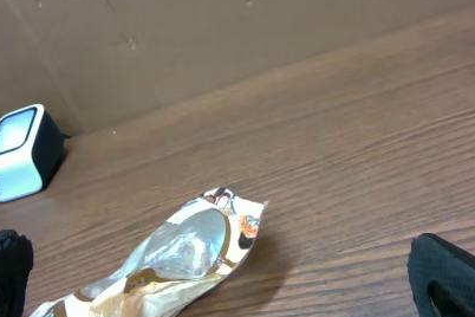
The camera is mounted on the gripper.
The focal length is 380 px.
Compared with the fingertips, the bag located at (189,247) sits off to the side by 0.028 m left.
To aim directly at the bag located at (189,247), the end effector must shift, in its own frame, down.
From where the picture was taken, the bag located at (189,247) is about 0.275 m away.
